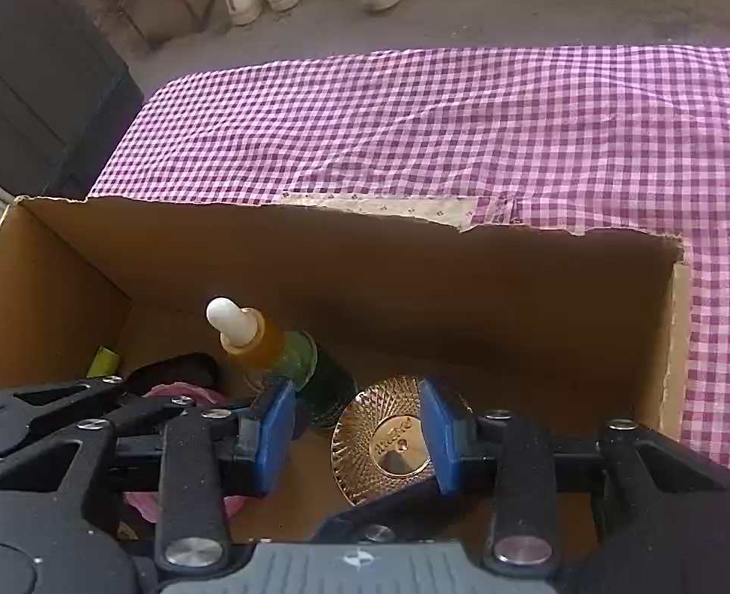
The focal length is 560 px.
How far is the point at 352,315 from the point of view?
229 mm

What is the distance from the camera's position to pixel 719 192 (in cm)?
23.4

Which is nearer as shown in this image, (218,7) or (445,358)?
(445,358)

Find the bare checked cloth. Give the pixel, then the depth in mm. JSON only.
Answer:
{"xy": [590, 140], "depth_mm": 275}

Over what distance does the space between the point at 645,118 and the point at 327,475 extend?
9.49 inches

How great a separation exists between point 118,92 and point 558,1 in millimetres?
1015

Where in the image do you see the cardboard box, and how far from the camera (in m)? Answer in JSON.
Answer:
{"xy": [677, 344], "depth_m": 0.117}

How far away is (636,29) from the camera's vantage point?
0.91 m

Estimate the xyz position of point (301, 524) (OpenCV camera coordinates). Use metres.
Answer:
(-0.028, 0.102, 0.237)

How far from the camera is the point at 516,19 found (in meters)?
1.02

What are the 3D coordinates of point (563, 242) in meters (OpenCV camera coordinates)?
(0.052, -0.014, 0.141)

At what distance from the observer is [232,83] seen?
418 millimetres

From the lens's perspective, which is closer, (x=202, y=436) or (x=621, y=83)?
(x=202, y=436)

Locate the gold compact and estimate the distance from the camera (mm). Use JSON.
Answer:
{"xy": [391, 446], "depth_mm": 197}

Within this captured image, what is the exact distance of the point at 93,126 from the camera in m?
1.14

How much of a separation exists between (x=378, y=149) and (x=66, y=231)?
0.604 ft

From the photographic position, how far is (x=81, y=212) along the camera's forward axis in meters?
0.23

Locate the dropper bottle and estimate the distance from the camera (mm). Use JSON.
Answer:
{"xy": [281, 352], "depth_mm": 204}

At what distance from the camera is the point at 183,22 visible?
4.705 feet

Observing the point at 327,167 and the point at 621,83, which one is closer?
the point at 621,83
